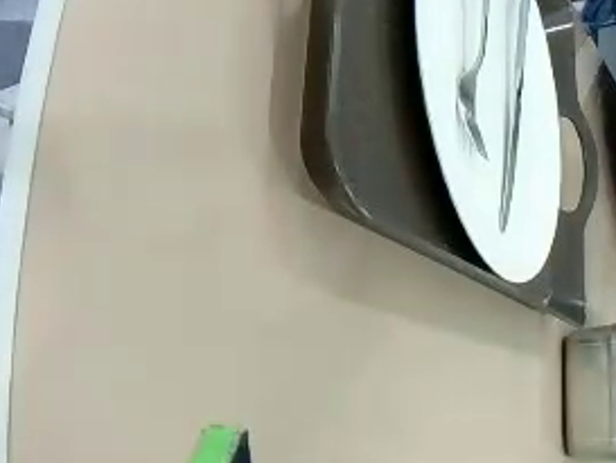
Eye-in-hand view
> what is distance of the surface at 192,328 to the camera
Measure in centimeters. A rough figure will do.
28 cm
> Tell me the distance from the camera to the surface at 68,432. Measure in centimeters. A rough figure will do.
22 cm
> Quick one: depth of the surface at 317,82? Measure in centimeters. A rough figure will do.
34 cm
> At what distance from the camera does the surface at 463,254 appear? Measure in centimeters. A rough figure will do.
47 cm
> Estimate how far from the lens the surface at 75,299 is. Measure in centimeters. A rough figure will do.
23 cm
